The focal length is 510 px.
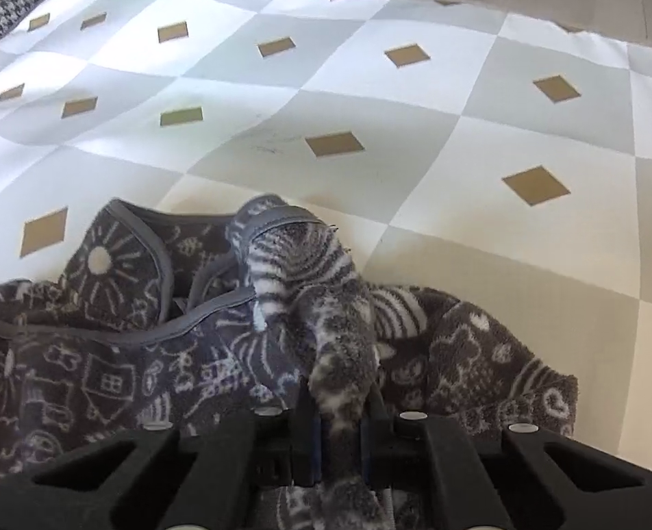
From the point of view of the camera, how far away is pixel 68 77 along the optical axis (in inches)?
23.81

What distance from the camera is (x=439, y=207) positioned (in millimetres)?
341

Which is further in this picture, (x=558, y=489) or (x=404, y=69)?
(x=404, y=69)

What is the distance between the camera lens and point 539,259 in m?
0.299

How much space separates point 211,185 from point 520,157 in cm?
24.5

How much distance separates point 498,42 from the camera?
534 millimetres

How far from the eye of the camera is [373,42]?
21.93 inches

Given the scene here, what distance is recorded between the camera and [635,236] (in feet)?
1.017

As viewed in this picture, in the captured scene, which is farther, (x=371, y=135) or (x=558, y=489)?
(x=371, y=135)

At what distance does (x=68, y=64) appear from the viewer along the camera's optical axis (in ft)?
2.036

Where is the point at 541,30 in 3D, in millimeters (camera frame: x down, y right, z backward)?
(-297, 270, -555)

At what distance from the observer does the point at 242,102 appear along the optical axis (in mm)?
503

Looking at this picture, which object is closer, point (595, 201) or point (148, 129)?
point (595, 201)

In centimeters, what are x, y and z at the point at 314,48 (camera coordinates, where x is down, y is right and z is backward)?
(-25.6, -1.4, -56.8)

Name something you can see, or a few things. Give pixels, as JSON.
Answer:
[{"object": "dark grey patterned fleece garment", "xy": [9, 383]}]

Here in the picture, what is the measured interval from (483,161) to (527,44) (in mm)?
257

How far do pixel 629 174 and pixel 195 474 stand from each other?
41.3 cm

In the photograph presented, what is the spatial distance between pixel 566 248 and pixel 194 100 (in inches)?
15.84
